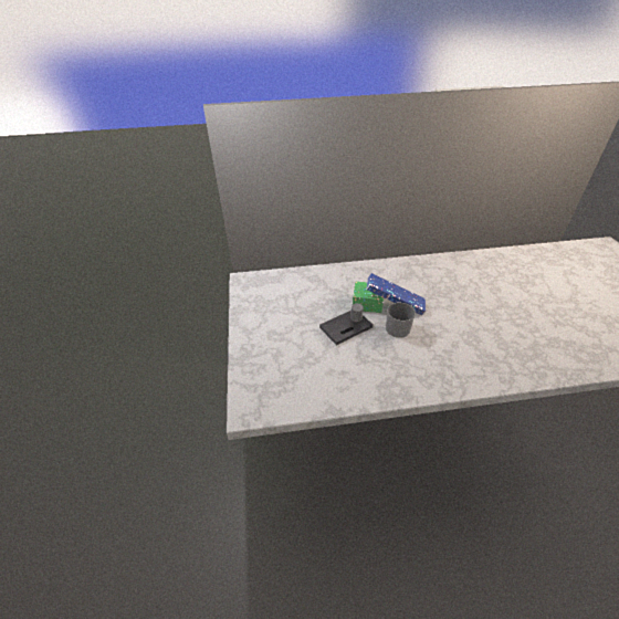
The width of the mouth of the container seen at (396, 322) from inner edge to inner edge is 69 millimetres.
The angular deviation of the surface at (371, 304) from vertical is 2 degrees.
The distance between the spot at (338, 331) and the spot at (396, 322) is 150 millimetres.
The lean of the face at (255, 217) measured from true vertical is 0 degrees.
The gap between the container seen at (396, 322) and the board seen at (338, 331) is 33 millimetres.
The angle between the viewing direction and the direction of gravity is 48 degrees.
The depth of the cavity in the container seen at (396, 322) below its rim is 59 millimetres.
